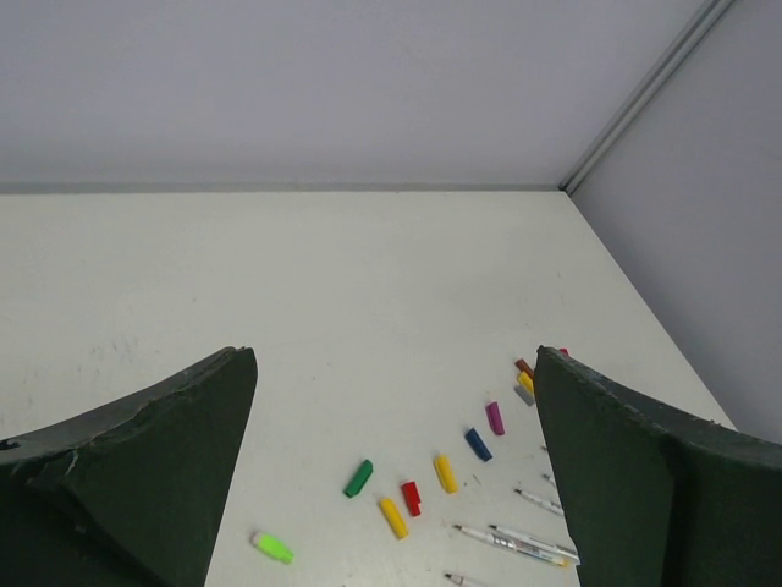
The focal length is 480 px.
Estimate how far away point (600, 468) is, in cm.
9.9
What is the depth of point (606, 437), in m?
0.096
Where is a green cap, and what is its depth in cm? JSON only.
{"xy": [270, 544], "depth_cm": 43.6}
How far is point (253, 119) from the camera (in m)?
0.632
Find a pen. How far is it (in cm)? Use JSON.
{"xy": [490, 538], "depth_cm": 51.1}
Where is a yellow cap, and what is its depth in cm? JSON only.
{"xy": [386, 504], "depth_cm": 49.2}
